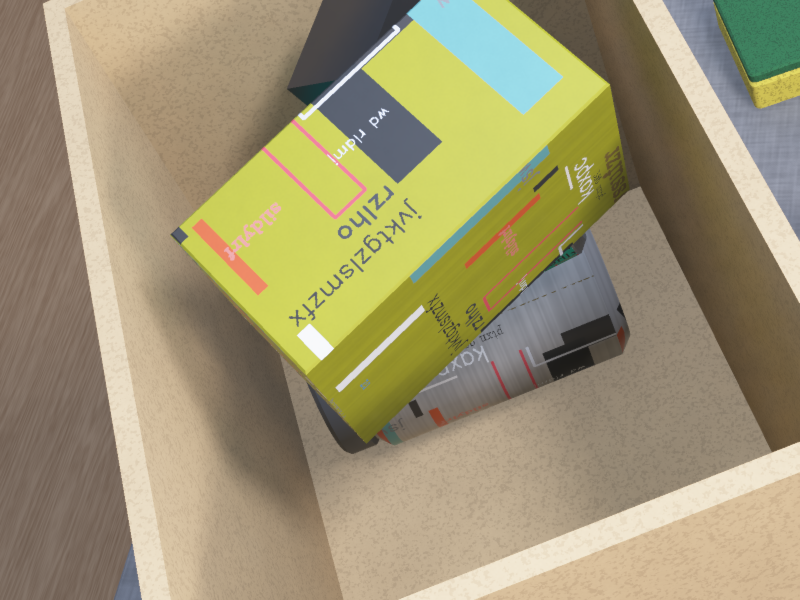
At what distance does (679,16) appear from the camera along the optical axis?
813mm

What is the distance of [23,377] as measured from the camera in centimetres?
169.5

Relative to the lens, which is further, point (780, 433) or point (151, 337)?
point (780, 433)

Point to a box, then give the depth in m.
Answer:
(413, 202), 0.483 m

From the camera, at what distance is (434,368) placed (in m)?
0.542

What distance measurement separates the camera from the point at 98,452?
63.20 inches

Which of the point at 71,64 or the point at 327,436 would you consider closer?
the point at 71,64

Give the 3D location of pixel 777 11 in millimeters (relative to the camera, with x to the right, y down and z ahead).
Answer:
(176, -135, 760)

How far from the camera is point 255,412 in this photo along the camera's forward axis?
0.649 m

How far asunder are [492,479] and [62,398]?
1.049m

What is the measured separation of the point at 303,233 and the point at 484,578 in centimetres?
12.9

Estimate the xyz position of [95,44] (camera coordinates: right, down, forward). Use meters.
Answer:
(-0.115, -0.097, 0.617)

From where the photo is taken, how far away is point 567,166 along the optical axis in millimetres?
504

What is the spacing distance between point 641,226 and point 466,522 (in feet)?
0.533

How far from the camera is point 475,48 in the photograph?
497mm

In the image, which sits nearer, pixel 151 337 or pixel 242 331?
pixel 151 337

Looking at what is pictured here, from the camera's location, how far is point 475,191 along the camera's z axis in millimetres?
481

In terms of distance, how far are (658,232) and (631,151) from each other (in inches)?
1.53
